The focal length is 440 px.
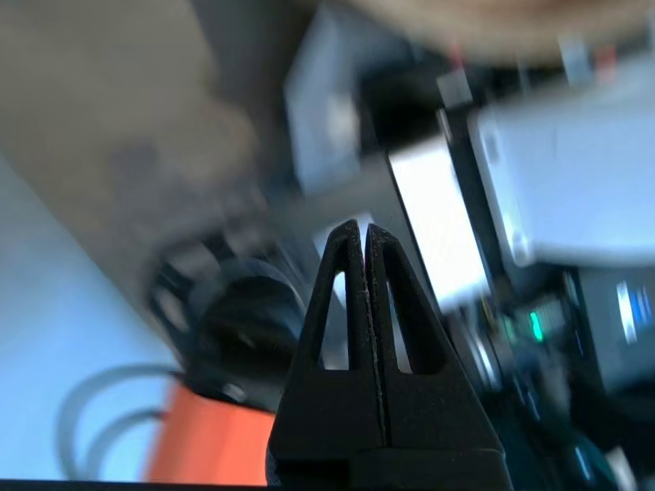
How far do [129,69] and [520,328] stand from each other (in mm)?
707

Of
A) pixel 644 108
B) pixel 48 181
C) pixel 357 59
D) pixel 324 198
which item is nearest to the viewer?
pixel 644 108

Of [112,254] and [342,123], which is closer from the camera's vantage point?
[342,123]

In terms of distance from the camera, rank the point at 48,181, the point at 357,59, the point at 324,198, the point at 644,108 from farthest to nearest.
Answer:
the point at 48,181
the point at 357,59
the point at 324,198
the point at 644,108

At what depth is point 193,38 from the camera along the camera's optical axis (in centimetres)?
74.4

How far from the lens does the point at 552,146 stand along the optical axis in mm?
319

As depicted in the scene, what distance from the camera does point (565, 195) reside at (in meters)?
0.326

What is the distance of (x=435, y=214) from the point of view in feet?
1.234

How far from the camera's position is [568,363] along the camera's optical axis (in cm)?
47.5

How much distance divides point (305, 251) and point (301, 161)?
262mm

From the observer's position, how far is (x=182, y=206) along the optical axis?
863mm

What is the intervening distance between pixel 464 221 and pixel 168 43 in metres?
0.608

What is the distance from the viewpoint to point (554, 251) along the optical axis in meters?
0.366

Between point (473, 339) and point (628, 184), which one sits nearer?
point (628, 184)

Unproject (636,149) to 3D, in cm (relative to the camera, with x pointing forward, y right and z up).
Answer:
(25.6, 17.9, 5.6)

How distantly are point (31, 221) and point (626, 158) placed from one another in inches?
33.62

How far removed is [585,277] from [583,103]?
6.96 inches

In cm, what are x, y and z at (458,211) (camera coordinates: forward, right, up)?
(38.0, 11.2, 3.0)

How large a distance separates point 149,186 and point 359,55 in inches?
18.62

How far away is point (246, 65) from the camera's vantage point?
783 millimetres

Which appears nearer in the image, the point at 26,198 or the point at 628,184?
the point at 628,184

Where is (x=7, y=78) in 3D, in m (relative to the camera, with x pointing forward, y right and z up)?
(0.698, -0.503, 0.263)

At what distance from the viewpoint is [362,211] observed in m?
0.372
